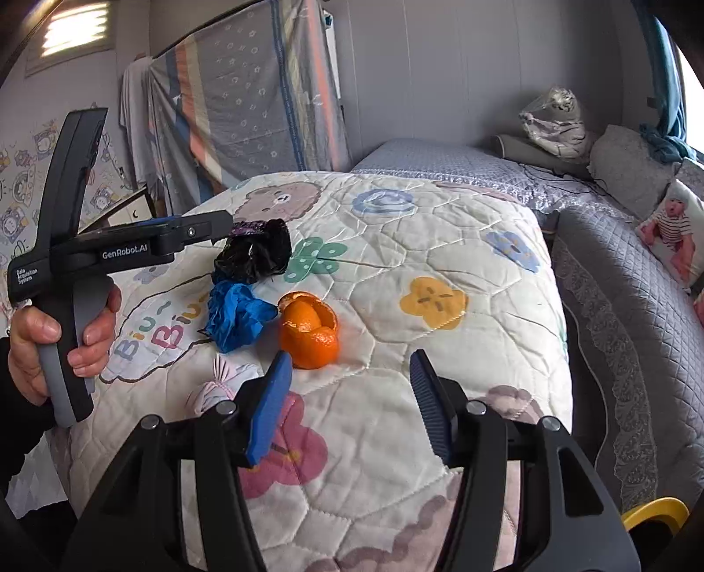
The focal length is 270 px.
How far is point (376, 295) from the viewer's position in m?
0.25

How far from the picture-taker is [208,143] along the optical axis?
1548 millimetres

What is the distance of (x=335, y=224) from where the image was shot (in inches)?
15.45

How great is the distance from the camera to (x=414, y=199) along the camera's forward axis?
42.9 cm

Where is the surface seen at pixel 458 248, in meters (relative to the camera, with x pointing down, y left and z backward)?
(-0.043, -0.124, -0.296)

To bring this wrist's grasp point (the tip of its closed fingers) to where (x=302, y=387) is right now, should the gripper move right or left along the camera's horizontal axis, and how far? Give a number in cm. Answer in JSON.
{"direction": "left", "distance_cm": 3.6}

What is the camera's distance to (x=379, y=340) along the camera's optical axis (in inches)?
8.25

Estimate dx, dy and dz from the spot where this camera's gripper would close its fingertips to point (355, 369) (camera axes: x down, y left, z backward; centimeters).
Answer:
(2.5, -0.1, -6.2)

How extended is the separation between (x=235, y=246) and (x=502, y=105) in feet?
6.57

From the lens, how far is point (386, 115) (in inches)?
64.75

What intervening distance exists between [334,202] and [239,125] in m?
1.50

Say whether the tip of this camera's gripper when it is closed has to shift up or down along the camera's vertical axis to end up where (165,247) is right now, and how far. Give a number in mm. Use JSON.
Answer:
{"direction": "up", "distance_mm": 57}

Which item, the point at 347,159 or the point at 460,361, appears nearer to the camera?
the point at 460,361

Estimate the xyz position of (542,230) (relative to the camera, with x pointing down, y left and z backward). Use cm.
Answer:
(-22.9, -78.8, -89.9)

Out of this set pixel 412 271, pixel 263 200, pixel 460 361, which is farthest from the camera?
pixel 263 200

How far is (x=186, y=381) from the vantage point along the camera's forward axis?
0.19m

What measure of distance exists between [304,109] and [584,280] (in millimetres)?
1571

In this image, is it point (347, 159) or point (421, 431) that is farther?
point (347, 159)

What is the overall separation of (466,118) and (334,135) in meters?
0.94

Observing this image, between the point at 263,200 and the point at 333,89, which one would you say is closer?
the point at 263,200

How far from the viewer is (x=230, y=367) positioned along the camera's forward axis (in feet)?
0.57

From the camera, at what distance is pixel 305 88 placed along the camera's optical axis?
1.21 meters

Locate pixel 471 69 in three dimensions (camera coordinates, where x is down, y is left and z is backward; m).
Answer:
(-1.467, -0.809, -1.250)

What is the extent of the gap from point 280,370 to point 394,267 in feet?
0.68

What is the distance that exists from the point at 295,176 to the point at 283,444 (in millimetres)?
611

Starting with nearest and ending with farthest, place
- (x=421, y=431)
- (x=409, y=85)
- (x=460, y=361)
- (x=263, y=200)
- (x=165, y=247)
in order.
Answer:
1. (x=165, y=247)
2. (x=421, y=431)
3. (x=460, y=361)
4. (x=263, y=200)
5. (x=409, y=85)

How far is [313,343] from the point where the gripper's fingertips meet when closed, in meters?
0.07
